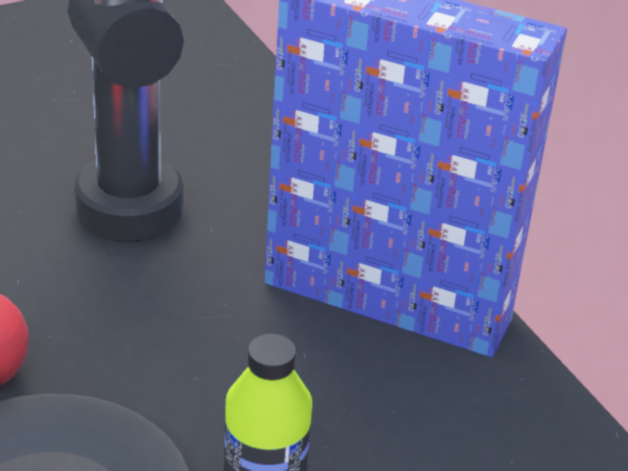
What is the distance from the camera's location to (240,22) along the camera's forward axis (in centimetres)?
154.4

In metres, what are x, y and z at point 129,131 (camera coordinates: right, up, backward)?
(-0.153, 0.086, -1.181)

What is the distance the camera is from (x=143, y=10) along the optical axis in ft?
3.62

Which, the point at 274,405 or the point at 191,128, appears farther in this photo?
the point at 191,128

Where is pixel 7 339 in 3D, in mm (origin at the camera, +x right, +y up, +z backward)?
(-224, -76, -1044)

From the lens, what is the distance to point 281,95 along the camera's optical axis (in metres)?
1.08

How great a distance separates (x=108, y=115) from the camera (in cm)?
117.4

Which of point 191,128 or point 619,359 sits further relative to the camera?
point 619,359

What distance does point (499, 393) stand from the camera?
43.69 inches

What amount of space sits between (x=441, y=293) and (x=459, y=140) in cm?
14.5

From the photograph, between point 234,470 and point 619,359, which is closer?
point 234,470

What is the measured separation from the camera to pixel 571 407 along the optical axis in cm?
110.2

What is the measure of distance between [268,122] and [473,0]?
221.8 centimetres

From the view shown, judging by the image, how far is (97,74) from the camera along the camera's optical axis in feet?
3.80

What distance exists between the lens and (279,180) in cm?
112.8

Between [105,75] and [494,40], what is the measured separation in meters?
0.32

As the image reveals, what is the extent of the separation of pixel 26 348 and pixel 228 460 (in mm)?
207

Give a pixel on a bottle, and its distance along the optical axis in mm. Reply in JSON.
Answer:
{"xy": [268, 411], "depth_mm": 913}
